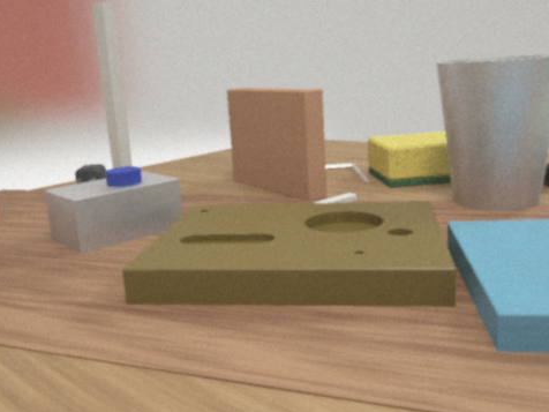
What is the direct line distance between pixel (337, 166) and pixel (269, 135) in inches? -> 5 inches
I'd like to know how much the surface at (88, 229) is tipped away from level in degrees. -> 90 degrees
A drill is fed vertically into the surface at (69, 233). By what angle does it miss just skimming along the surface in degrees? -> 0 degrees
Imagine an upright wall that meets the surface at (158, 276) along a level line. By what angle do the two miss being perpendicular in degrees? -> 89 degrees
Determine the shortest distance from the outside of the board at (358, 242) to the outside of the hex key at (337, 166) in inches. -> 5 inches
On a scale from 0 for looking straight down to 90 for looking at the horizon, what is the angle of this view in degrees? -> 76 degrees
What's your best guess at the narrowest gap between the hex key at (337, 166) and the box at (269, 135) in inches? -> 2 inches
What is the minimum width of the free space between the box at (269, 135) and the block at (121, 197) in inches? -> 4 inches
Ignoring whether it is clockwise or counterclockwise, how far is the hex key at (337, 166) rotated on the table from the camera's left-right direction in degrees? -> 88 degrees
